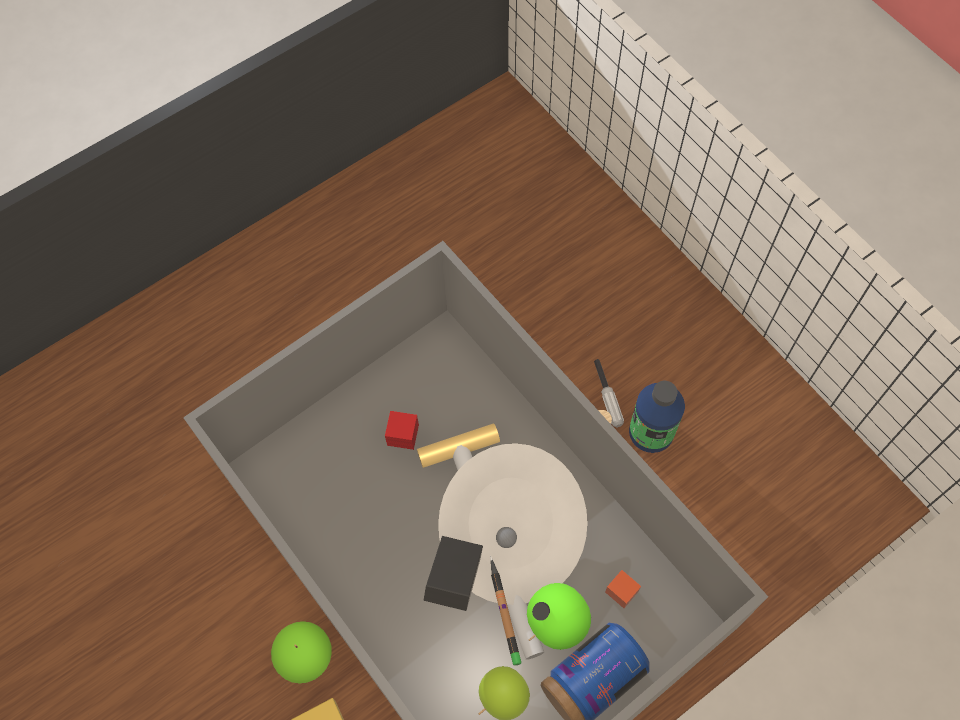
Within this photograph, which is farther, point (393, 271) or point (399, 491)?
point (393, 271)

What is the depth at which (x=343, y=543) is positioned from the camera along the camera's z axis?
1.419 metres

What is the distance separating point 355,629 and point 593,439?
386 millimetres

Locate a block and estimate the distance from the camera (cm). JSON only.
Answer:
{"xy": [401, 430], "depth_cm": 144.5}

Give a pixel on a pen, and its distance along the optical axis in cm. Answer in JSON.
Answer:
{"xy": [505, 615], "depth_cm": 132.1}

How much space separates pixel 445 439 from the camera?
1457mm

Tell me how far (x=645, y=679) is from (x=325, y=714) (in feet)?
1.294

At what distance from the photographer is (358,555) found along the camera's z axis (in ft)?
4.631

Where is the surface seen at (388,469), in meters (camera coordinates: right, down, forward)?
(-0.124, 0.148, 1.461)

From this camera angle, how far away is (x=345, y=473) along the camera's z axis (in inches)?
57.48

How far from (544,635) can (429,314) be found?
48.4cm

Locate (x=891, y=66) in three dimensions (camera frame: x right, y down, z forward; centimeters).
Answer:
(95.8, -68.3, 251.4)

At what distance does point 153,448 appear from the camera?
58.41 inches

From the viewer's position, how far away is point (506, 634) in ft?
4.305

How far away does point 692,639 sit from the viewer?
135.8cm

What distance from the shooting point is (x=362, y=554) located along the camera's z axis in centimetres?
141.2

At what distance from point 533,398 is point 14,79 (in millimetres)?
1740

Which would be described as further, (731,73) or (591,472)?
(731,73)
